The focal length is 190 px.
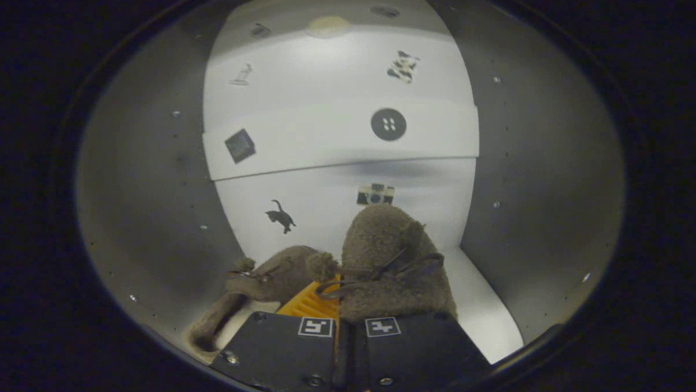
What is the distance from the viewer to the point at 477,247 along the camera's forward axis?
0.677 feet

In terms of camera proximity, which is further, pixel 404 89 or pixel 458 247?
pixel 458 247

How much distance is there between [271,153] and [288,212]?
0.277ft

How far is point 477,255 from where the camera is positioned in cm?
20.4

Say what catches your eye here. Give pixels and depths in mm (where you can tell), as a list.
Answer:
- shelf (342, 140): 192 mm
- cabinet (146, 203)

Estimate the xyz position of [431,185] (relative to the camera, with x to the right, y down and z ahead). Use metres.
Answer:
(0.100, -0.015, 0.212)

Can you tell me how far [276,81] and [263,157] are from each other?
105 millimetres

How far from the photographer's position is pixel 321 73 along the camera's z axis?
165mm

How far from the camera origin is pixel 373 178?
208 mm

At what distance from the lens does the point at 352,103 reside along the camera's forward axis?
0.18m

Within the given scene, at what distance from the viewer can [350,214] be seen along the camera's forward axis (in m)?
0.23

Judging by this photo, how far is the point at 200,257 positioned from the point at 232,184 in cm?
11.3

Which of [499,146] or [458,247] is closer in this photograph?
[499,146]

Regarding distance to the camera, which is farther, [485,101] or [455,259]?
[455,259]

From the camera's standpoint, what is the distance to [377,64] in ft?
0.53

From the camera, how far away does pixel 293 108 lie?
0.18 metres

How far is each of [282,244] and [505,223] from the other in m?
0.28

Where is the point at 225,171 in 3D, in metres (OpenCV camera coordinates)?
(-0.152, -0.036, 0.199)
